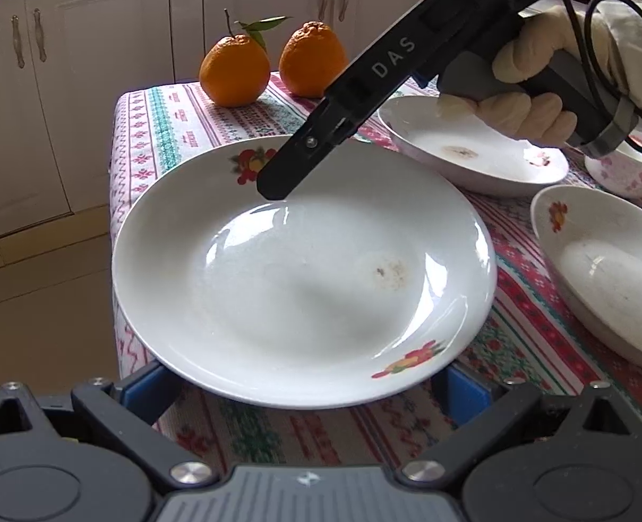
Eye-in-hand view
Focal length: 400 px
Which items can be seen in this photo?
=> There are white dishes, two orange fruits, a patterned tablecloth, cabinets, a gloved hand and black gripper parts.
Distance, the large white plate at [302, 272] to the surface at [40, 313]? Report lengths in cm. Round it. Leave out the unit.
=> 99
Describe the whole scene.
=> A table with a patterned cloth holds several white dishes decorated with flowers, with two orange fruits behind them. A gloved hand holds a black device reaching in from the upper right, and dark gripper parts show along the bottom. Pale cabinets stand in the background.
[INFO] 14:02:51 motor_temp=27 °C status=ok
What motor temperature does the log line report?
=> The log line reports a motor temperature of 27 °C.
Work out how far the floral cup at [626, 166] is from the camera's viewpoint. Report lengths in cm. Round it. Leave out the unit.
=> 30
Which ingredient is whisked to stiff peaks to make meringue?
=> Egg whites
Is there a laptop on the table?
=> No, there is no laptop on the table.
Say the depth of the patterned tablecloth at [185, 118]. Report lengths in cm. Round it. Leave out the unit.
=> 38
